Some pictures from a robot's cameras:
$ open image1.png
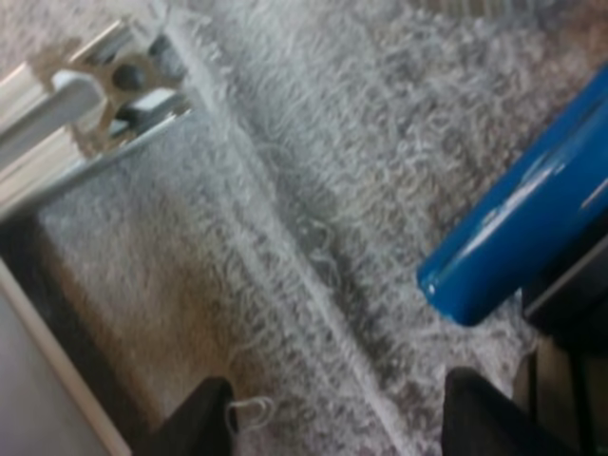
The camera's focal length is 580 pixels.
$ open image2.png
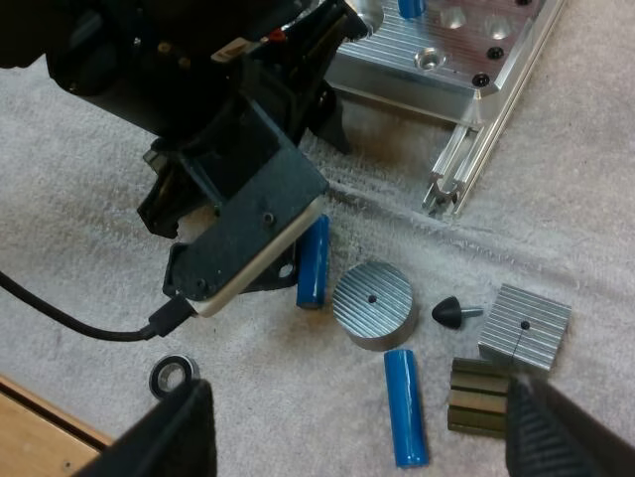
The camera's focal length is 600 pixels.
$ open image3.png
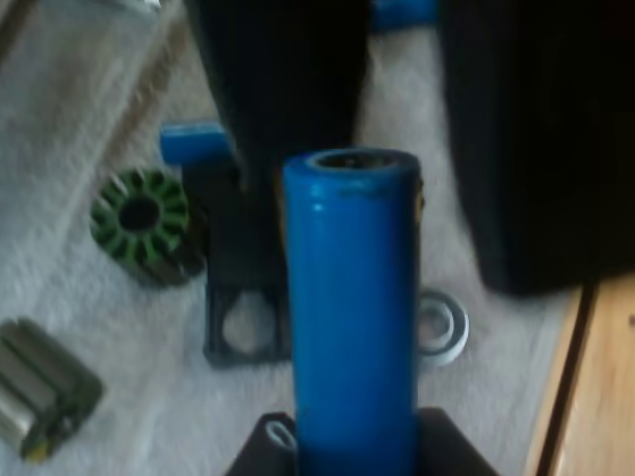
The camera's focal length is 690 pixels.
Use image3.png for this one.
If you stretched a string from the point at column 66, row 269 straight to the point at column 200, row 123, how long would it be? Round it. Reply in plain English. Around 9 cm.
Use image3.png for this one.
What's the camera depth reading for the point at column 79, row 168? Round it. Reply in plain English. I'd estimate 33 cm.
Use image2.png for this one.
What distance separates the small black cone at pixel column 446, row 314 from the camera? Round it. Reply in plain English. Depth: 36 cm.
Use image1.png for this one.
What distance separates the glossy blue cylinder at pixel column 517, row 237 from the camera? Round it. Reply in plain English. It's roughly 11 cm from the lens.
